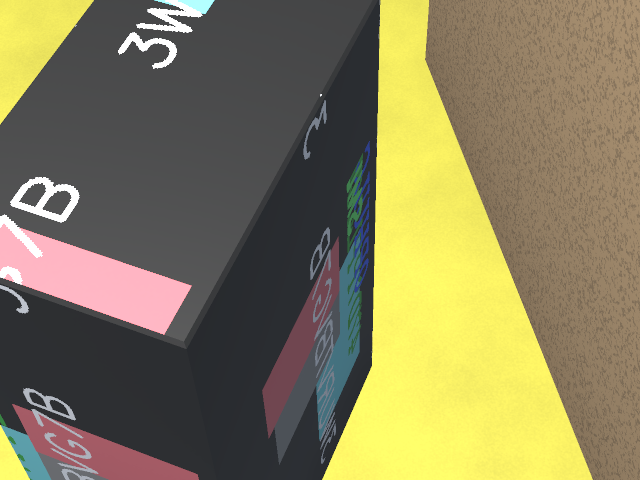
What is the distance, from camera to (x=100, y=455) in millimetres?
258

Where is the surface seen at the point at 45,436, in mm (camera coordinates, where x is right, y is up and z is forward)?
(-62, -45, 262)

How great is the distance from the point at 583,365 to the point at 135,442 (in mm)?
152

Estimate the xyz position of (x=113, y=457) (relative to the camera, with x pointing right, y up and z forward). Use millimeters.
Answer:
(-46, -48, 255)

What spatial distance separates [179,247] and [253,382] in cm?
4.7

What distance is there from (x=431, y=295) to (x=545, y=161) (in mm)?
76

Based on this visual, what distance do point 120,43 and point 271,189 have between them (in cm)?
5.1

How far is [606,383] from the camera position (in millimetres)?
324

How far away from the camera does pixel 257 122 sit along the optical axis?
0.745 ft

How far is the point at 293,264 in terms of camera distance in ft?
0.812

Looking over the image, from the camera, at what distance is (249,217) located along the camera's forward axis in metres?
0.213

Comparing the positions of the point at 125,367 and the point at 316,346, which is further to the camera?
the point at 316,346

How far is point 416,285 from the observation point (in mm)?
397

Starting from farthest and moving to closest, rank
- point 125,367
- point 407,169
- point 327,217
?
1. point 407,169
2. point 327,217
3. point 125,367

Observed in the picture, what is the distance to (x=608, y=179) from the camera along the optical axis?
0.957ft

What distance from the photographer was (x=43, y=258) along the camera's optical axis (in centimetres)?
20.9

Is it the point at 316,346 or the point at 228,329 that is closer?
the point at 228,329

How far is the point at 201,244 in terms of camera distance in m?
0.210

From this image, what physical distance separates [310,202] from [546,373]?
0.523 ft

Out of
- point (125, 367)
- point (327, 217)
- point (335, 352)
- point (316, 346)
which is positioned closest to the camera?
point (125, 367)

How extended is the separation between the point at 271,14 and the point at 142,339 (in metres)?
0.081

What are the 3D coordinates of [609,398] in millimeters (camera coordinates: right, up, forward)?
(81, -45, 324)
